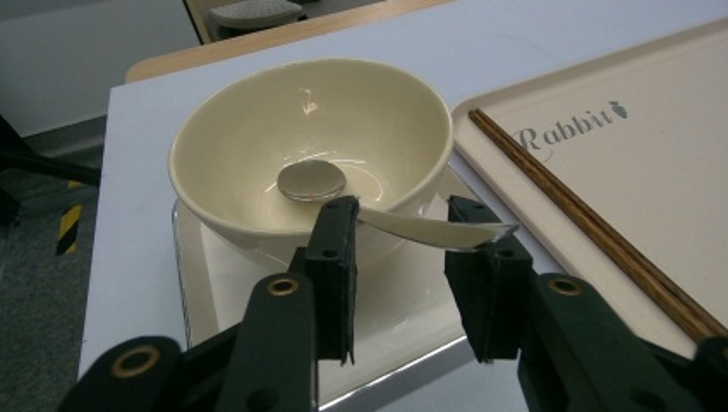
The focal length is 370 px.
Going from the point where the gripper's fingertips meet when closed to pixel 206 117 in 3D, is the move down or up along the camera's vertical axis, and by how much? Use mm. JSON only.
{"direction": "up", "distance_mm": 38}

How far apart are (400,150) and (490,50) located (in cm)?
18.9

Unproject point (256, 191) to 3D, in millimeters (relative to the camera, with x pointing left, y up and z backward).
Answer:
(60, 8, -205)

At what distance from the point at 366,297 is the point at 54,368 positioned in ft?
3.196

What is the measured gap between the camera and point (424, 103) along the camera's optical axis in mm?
179

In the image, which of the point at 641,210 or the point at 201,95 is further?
the point at 201,95

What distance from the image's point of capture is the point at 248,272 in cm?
19.3

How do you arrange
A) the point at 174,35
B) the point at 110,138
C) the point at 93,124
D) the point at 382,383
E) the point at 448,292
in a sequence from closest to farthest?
the point at 382,383, the point at 448,292, the point at 110,138, the point at 174,35, the point at 93,124

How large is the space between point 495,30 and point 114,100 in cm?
35.0

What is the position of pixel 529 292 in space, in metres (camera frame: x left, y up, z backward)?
(-0.032, -0.017, -0.073)

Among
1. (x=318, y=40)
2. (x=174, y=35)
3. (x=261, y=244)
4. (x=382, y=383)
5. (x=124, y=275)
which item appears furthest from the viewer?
(x=174, y=35)

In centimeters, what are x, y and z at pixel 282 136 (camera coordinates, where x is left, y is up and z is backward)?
(4.7, 4.0, -21.2)

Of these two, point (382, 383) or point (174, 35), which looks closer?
point (382, 383)

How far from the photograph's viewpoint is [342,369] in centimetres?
15.7

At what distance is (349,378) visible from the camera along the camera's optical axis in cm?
15.4

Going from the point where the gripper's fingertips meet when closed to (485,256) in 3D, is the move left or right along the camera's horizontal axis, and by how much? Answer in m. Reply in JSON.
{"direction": "right", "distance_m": 0.021}

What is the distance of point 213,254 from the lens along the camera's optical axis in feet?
0.659

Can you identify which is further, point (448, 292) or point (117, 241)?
point (117, 241)

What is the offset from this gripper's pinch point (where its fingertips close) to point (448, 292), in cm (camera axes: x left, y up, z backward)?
(-3.5, -4.6, -6.9)

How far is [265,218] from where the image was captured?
7.92 inches

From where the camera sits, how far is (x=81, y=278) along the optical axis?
0.948 m

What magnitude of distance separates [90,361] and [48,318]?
0.975 meters

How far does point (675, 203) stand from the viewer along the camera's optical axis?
202 millimetres

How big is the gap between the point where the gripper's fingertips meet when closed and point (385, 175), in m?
0.109

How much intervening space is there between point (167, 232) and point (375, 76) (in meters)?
0.149

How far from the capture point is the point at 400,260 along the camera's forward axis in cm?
19.0

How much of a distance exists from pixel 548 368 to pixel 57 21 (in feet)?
4.816
